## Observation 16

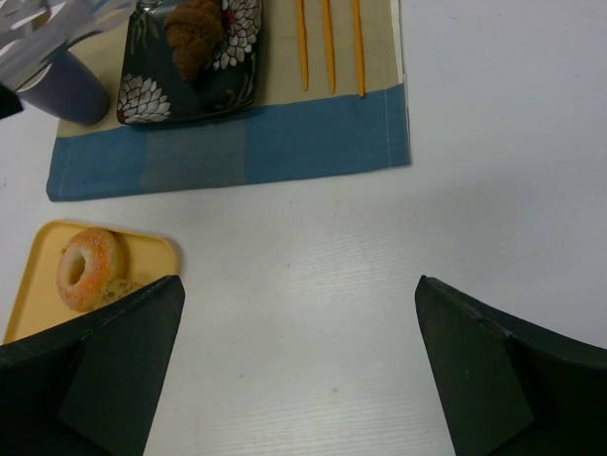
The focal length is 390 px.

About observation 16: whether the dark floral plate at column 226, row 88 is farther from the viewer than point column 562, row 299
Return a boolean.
true
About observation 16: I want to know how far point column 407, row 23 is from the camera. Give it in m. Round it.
0.43m.
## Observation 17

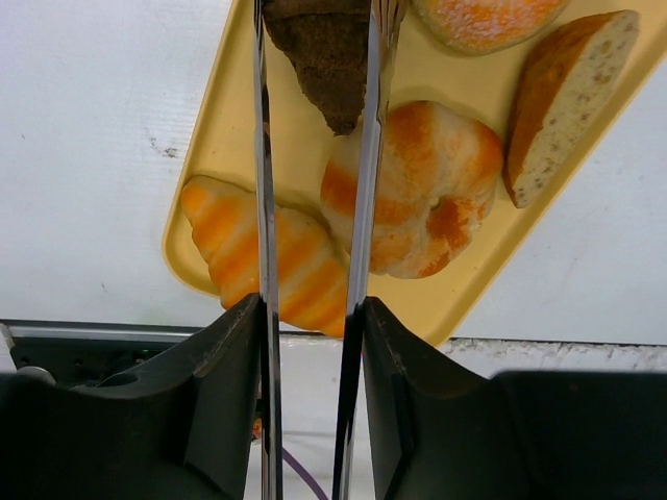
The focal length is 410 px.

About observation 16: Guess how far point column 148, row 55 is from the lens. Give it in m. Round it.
The depth is 0.51m.
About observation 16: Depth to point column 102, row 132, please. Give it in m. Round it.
About 0.51m.
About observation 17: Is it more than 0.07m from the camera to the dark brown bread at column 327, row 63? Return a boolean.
true
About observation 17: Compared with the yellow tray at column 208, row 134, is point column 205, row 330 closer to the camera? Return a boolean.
true
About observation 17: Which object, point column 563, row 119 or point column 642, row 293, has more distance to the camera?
It's point column 642, row 293.
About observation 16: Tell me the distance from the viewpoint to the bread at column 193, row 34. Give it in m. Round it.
Maybe 0.46m.
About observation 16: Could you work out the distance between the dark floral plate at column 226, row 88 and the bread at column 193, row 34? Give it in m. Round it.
Around 0.07m.
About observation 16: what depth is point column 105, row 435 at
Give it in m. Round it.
It's roughly 0.09m from the lens.
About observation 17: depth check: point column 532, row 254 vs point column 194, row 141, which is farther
Point column 532, row 254 is further.
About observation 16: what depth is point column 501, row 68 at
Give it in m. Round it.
About 0.39m from the camera.
